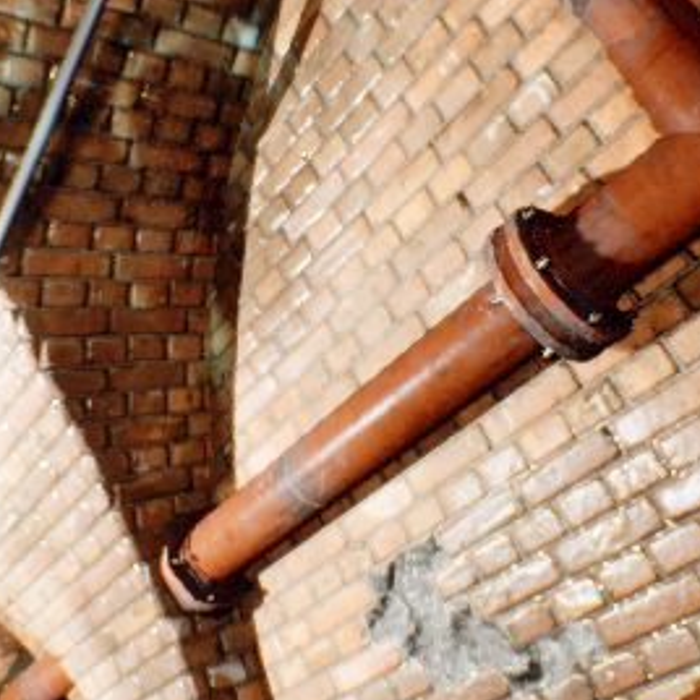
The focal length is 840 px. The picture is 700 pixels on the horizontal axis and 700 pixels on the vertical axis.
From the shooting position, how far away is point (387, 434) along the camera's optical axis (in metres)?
2.28

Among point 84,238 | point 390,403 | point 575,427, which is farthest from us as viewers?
point 84,238

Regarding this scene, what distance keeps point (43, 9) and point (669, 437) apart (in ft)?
6.48

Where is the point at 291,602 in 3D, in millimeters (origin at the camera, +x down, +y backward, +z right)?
(816, -2812, -196)

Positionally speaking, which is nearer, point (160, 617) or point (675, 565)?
point (675, 565)

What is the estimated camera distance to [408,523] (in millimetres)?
2466

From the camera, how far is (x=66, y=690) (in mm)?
3546

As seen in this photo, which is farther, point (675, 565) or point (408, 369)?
point (408, 369)

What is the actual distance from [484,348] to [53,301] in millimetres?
1363

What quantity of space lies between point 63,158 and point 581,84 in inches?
59.3

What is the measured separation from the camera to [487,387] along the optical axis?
2.14 metres

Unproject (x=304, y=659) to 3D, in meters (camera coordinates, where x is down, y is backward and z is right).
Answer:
(0.99, -2.78, -0.15)

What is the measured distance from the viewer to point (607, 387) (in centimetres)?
204

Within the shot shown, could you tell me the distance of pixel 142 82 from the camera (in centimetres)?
255

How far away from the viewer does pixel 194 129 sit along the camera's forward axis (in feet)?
9.08

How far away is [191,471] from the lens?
298 cm

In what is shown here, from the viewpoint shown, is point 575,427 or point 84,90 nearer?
point 575,427

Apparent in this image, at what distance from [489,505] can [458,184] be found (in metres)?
0.88

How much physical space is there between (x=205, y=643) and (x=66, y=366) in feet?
3.38

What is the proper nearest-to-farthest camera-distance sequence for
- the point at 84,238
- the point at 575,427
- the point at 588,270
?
1. the point at 588,270
2. the point at 575,427
3. the point at 84,238

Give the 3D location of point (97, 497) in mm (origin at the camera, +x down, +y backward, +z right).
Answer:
(469, -2750, -821)

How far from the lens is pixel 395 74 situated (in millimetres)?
2423

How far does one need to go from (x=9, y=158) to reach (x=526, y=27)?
1487mm
